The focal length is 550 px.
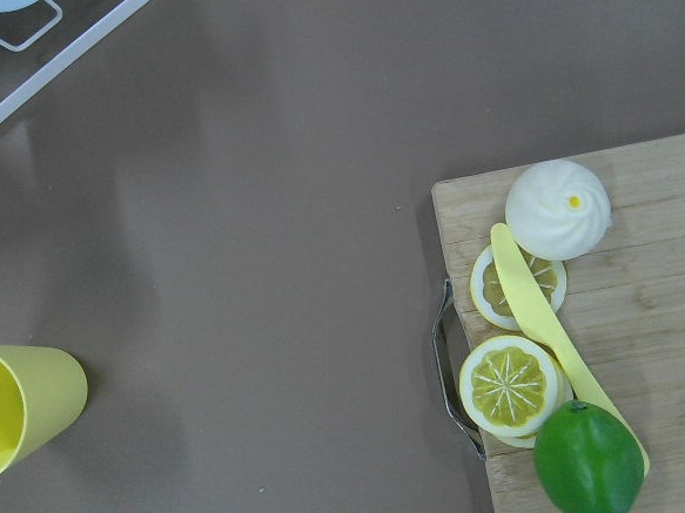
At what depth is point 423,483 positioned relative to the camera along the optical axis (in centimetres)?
35.0

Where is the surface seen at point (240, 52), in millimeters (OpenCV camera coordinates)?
(-71, -142, 382)

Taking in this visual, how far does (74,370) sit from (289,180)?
7.44 inches

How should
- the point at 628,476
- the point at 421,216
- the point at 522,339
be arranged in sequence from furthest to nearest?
the point at 421,216, the point at 522,339, the point at 628,476

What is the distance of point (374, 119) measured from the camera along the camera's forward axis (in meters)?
0.372

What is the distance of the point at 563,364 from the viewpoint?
32.9 centimetres

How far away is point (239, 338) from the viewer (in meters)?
0.365

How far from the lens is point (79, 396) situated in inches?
13.92

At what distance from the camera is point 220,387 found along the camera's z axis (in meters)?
0.363

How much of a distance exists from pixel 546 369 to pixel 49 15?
1.343ft

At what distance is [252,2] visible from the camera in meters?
0.385

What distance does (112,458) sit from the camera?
0.364m

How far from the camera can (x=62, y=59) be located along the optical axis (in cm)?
38.5

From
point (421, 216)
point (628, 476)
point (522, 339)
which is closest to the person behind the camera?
point (628, 476)

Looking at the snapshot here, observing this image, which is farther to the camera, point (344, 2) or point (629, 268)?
point (344, 2)

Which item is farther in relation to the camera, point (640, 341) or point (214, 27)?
point (214, 27)

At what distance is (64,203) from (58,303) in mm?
69

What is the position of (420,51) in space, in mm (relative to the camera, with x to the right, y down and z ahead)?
(53, -140, 374)

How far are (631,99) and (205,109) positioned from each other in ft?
0.943

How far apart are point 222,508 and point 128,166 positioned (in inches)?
9.45

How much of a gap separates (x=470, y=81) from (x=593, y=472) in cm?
25.1

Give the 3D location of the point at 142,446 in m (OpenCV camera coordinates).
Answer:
(-0.133, 0.127, 0.363)

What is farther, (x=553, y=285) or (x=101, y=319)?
(x=101, y=319)
